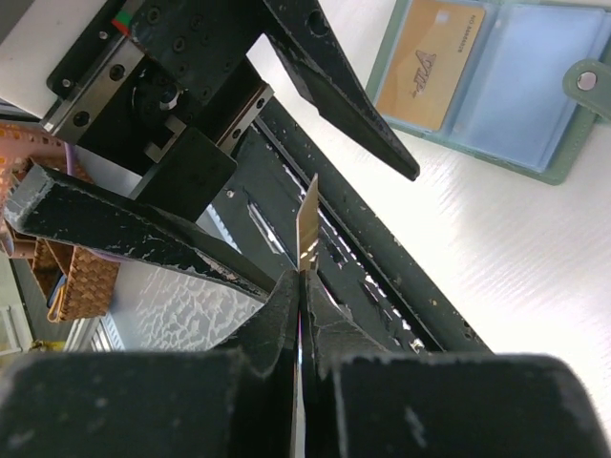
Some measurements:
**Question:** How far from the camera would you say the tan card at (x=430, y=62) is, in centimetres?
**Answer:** Close to 30.1 cm.

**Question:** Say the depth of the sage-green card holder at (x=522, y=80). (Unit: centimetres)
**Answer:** Maybe 26.5 cm.

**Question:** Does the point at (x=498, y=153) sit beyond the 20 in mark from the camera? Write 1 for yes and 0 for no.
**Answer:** 0

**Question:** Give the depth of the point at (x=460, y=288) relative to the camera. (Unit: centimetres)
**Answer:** Depth: 30.9 cm.

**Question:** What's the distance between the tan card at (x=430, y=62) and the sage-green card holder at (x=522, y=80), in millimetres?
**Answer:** About 66 mm apart.

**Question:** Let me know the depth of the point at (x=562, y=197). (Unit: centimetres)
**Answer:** It's 26.2 cm away.

